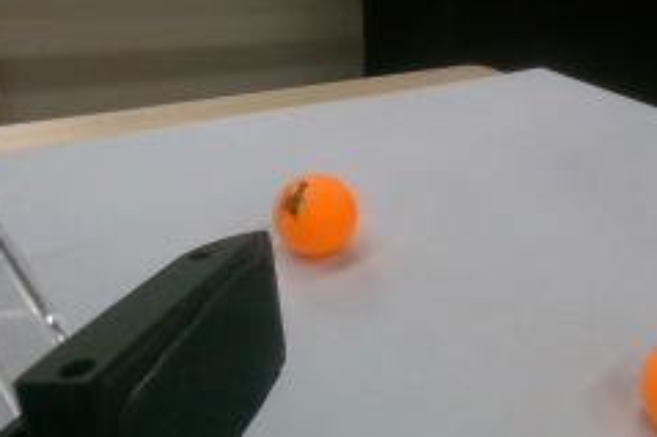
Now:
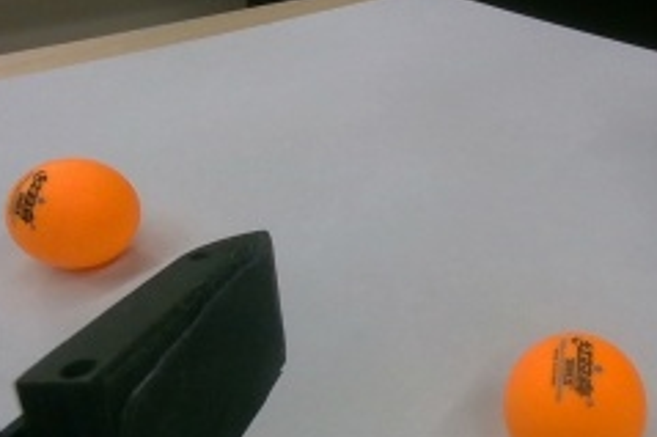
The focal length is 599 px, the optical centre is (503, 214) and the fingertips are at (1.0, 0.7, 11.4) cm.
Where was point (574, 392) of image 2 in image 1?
out of view
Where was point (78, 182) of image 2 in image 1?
[326, 191]
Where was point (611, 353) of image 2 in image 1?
out of view
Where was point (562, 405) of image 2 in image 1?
out of view
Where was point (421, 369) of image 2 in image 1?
[567, 356]
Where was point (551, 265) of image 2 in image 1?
out of view
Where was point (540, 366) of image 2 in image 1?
out of view
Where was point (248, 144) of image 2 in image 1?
[415, 181]
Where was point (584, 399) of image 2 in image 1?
out of view
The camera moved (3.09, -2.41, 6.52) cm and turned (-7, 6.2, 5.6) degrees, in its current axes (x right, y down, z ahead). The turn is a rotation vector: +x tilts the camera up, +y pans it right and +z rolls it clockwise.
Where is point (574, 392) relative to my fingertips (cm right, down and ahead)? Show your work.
In image 1: out of view, so can't triangulate
Estimated depth ≈ 15.2 cm
Right of the camera = (x − centre x) × depth / focal length = (574 − 503) × 15.2 / 599 = 1.8 cm
Down from the camera = (y − centre y) × depth / focal length = (392 − 214) × 15.2 / 599 = 4.5 cm
From the fingertips = (right, down, depth) − fingertips = (1.8, 4.5, 15.2) − (1.0, 0.7, 11.4) = (0.8, 3.8, 3.8) cm
Between the fingers? no
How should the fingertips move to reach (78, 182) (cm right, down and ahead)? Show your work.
In image 1: (326, 191)
Lens distortion: small
Corrected for the turn = (326, 191) rotated by (7, -6.2, -5.6) degrees = (245, 136)
Disparity in x = 245 − 78 = 167 px
Pixels from centre = 245 − 503 = -258 px
Depth = (focal length × move right − pixels from centre × move ahead) / disparity = (599 × 3.09 − (-258) × 6.52) / 167 = (1850.91 − (-1682.16)) / 167 = 3533.07 / 167 = 21.2 cm
Right of the camera ≈ -15.3 cm
Down from the camera ≈ -1.1 cm
From the fingertips = (right, down, depth) − fingertips = (-15.3, -1.1, 21.2) − (1.0, 0.7, 11.4) = (-16.3, -1.8, 9.8) cm
Between the fingers? no
